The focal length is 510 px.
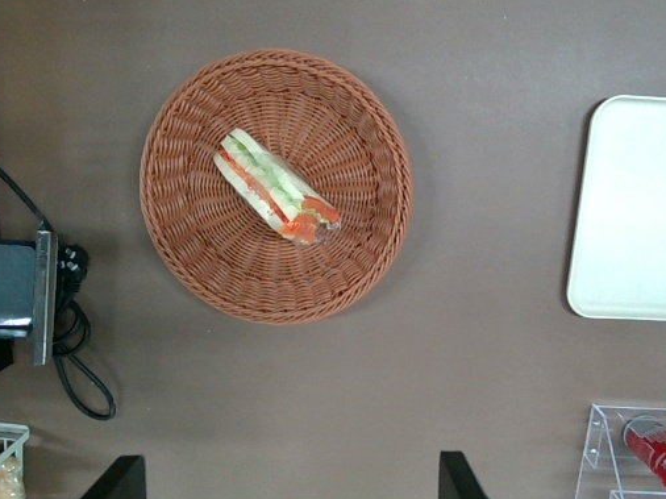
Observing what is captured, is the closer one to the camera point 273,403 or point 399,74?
point 399,74

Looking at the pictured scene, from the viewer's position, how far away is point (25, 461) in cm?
69.9

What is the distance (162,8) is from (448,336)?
50.4 cm

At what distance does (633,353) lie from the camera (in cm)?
62.7

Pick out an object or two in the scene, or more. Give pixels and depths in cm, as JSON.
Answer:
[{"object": "basket", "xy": [192, 250], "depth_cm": 59.5}]

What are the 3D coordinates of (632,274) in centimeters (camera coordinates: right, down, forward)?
(37.0, 3.1, 60.5)

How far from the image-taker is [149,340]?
2.151ft

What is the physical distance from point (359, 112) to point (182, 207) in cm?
22.9

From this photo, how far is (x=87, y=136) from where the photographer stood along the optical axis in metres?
0.607

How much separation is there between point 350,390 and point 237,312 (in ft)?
0.609

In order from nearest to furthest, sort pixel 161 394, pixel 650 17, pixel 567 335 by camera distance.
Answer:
pixel 650 17
pixel 567 335
pixel 161 394

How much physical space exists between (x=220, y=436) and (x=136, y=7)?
0.527 metres

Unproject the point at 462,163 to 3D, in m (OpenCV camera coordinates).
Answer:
(0.153, -0.100, 0.591)

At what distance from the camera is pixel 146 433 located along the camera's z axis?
0.683m

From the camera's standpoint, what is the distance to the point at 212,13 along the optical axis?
57.3 cm

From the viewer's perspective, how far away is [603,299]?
613mm

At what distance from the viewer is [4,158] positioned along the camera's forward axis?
2.026 feet

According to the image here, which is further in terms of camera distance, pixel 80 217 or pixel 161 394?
pixel 161 394
